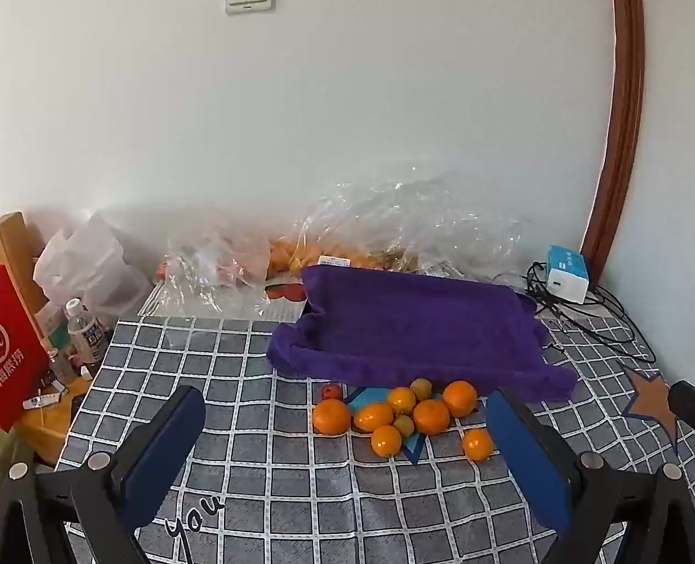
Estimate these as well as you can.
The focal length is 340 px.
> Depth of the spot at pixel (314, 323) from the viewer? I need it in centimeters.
44.2
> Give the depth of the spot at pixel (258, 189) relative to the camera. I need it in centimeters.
61.0
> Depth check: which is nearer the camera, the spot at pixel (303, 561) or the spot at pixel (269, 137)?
spot at pixel (303, 561)
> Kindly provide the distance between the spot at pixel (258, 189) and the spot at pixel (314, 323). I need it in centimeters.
31.2
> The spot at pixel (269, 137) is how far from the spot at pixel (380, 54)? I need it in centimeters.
25.4
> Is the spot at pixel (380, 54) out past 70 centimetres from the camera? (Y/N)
N
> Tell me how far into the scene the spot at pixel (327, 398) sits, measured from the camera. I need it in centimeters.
35.6
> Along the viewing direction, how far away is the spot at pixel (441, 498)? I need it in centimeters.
26.3
